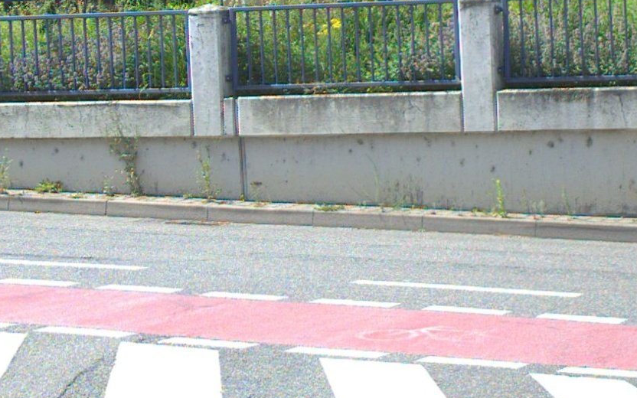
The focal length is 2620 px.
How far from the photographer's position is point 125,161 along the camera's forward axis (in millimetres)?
24325

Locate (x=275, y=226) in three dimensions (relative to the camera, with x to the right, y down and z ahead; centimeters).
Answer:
(-38, 24, 2303)

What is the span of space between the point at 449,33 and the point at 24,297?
8643mm

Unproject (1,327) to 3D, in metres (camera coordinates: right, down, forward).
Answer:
(-1.70, 0.69, 14.02)

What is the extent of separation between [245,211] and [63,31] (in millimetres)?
3119

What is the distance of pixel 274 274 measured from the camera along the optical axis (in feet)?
58.9

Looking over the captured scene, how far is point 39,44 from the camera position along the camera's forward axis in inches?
1009

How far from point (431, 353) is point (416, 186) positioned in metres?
9.61

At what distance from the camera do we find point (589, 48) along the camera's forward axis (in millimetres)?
22880

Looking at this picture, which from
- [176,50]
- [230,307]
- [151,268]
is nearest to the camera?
[230,307]

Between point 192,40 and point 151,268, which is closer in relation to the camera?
point 151,268

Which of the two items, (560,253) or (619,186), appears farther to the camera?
(619,186)

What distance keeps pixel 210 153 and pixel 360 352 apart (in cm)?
1043

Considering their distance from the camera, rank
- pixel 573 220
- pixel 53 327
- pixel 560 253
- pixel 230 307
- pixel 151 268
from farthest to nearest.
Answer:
pixel 573 220, pixel 560 253, pixel 151 268, pixel 230 307, pixel 53 327

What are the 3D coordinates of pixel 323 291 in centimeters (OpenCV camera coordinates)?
(3, 59, 1675)

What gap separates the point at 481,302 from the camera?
16.4 m

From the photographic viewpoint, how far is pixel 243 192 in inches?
939

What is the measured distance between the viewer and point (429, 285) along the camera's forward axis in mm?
17348

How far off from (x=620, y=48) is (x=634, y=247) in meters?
1.98

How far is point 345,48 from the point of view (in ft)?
78.2

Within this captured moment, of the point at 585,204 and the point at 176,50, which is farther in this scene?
the point at 176,50

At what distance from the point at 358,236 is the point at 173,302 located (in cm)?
647

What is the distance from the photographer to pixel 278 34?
24.1 metres
